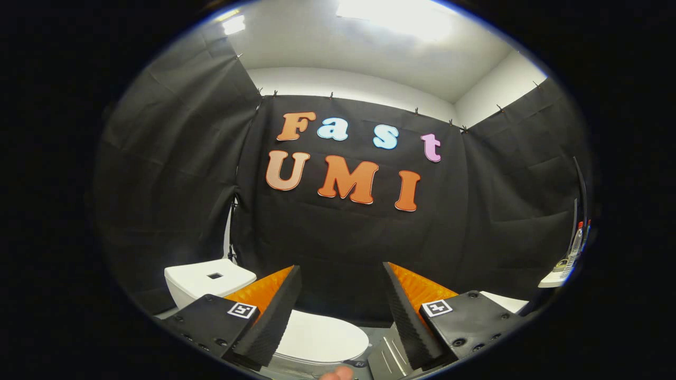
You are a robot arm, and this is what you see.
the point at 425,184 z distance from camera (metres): 1.25
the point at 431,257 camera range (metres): 1.15
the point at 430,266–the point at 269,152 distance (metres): 1.75
